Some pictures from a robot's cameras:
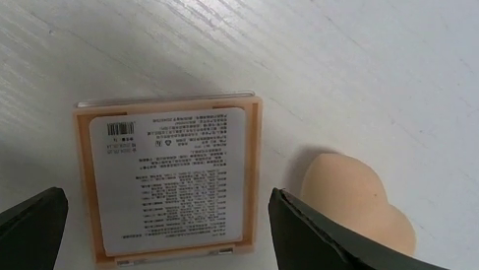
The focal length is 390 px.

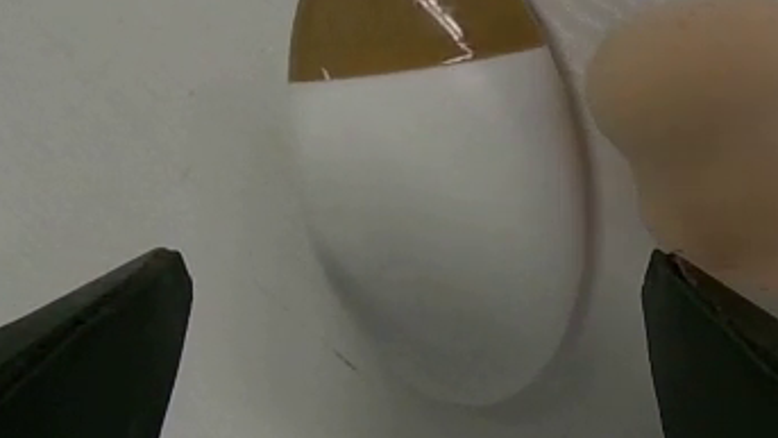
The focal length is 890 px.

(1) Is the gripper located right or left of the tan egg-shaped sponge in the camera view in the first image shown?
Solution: left
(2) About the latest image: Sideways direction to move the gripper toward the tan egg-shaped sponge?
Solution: right
